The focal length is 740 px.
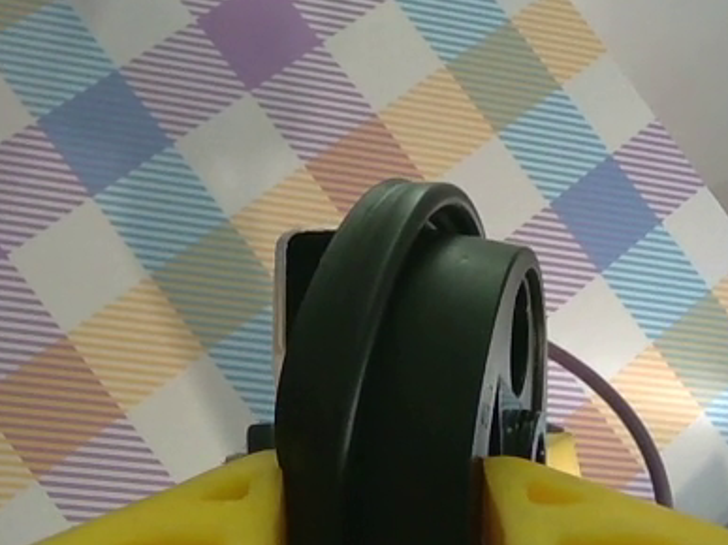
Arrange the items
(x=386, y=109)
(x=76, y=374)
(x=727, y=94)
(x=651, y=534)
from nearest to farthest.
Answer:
(x=651, y=534)
(x=76, y=374)
(x=386, y=109)
(x=727, y=94)

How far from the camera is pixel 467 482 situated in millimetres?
79

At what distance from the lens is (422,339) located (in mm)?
87

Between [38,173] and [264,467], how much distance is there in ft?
2.159

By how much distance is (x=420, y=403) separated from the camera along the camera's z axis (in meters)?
0.083

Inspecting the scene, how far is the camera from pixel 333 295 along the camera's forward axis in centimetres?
8.7

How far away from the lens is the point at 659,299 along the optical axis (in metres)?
0.752

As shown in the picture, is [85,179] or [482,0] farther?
[482,0]

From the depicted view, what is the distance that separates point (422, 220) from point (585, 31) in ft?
2.417

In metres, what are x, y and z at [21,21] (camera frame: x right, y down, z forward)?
(-0.319, -0.234, 0.678)

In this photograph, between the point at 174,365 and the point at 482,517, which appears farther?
the point at 174,365

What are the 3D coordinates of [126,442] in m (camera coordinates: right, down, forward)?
(-0.208, 0.148, 0.665)

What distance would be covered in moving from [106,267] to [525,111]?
0.434m

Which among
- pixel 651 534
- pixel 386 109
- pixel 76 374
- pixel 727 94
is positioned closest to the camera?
pixel 651 534

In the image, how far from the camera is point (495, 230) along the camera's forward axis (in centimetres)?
73.1

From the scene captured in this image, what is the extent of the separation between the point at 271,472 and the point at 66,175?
2.143 ft

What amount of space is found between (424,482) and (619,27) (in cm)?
243.1

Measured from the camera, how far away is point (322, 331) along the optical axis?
8.5cm

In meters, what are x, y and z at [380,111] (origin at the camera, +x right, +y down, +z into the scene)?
(0.017, -0.159, 0.722)

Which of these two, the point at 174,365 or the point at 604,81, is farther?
the point at 604,81

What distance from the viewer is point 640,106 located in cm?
75.9

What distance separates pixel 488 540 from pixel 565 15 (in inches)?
29.79

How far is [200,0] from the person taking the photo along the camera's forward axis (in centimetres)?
70.4
